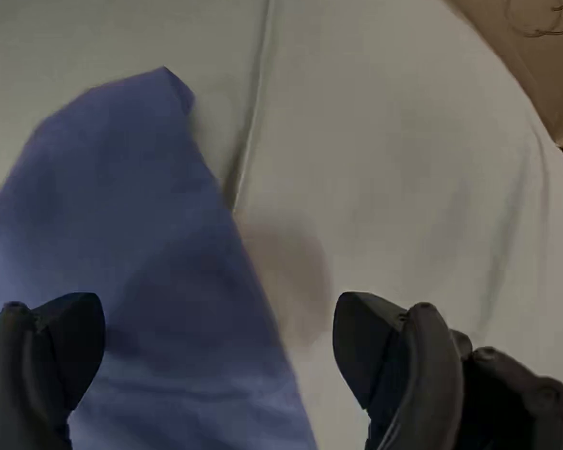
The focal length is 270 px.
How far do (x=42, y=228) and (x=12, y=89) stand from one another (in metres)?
0.16

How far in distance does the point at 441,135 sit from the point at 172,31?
22.8 centimetres

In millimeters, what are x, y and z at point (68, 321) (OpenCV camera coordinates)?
(-68, 37, 70)

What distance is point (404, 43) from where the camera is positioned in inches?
8.10

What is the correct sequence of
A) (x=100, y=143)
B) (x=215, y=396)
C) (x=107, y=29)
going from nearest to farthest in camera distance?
(x=215, y=396) → (x=100, y=143) → (x=107, y=29)

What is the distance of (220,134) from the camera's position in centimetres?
14.6

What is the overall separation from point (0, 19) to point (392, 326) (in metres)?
0.57

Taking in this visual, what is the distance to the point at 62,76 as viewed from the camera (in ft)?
0.48

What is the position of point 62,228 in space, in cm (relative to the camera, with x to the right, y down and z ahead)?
(-11.4, 0.6, 11.2)

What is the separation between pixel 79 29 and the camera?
16.6 cm

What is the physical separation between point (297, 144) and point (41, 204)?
6.02 inches

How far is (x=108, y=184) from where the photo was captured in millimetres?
124

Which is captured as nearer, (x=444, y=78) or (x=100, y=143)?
(x=100, y=143)

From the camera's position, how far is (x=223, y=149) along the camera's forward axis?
143 mm

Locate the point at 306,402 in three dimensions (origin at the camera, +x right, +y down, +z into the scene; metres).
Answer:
(0.016, 0.081, 0.111)

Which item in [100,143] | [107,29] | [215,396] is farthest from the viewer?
[107,29]

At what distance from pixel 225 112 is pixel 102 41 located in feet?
0.49

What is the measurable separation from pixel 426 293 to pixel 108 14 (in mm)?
352

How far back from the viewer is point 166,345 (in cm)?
10.8

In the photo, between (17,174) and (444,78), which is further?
(444,78)

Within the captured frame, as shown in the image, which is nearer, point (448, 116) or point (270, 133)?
point (270, 133)

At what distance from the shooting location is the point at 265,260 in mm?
128

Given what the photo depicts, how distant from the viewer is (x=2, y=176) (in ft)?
0.38
